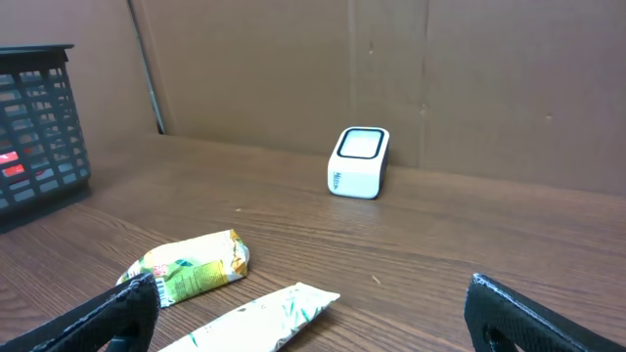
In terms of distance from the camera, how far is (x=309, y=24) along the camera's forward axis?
642 millimetres

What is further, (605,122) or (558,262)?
(605,122)

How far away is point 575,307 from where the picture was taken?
12.01 inches

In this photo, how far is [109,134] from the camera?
3.270 feet

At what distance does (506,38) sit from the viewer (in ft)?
1.585

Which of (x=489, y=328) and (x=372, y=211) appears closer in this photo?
(x=489, y=328)

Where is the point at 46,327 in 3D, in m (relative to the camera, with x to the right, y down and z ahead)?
(-0.052, 0.030, 0.062)

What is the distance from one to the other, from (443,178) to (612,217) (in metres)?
0.233

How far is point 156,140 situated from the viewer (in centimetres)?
97.2

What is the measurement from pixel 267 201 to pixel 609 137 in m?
0.534

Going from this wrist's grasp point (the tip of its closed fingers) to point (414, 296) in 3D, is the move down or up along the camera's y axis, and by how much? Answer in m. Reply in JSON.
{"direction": "down", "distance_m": 0.094}

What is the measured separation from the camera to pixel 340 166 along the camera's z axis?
531 millimetres

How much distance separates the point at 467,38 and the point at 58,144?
718 mm

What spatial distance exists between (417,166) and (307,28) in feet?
1.177

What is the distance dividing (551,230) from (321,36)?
51.2cm

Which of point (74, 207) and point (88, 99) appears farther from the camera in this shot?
point (88, 99)

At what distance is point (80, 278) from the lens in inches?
15.84

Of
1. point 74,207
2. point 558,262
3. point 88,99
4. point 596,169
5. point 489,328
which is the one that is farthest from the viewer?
point 88,99

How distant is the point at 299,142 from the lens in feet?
2.541

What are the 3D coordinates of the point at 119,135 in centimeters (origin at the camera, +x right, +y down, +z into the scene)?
(-61.8, -12.8, 102.3)

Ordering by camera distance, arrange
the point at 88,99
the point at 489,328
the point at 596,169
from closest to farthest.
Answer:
1. the point at 489,328
2. the point at 596,169
3. the point at 88,99

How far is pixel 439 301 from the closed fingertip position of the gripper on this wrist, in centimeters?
28.3

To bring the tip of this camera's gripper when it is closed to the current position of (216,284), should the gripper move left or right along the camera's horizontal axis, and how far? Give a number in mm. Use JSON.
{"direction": "left", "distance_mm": 106}

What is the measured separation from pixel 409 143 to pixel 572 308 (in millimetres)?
380

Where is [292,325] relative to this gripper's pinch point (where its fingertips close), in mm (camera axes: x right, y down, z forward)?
(-15, 97, 183)

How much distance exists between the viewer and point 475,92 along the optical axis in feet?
1.748

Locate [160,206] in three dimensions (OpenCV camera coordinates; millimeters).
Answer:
(-267, 57, 566)
